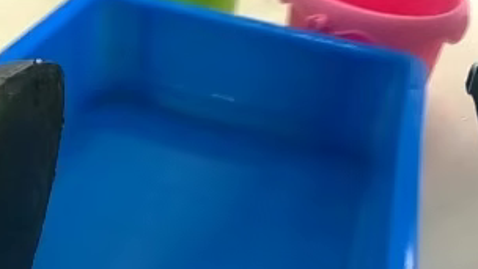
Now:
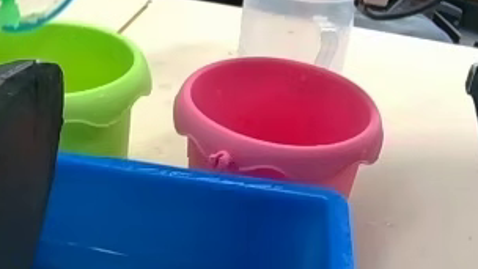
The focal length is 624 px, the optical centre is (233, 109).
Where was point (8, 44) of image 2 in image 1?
out of view
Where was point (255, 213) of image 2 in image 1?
[343, 70]
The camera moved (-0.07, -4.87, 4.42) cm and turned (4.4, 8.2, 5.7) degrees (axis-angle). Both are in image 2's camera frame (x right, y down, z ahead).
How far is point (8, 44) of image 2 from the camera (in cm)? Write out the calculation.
Same point in image 1: out of view, so can't triangulate
Depth ≈ 39.8 cm
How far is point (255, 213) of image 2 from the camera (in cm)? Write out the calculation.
Same point in image 1: (343, 70)
Lens distortion: small
With the camera's turn undone = (343, 70) rotated by (-4.4, -8.2, -5.7) degrees = (251, 112)
Shift in y = 112 - 213 = -101 px
Pixels from centre = 112 - 109 = 3 px
Depth = (focal length * move down - pixels from centre * move ahead) / shift = (624 * (-4.87) - 3 * 4.42) / (-101) = (-3038.88 - 13.26) / (-101) = -3052.14 / (-101) = 30.2 cm
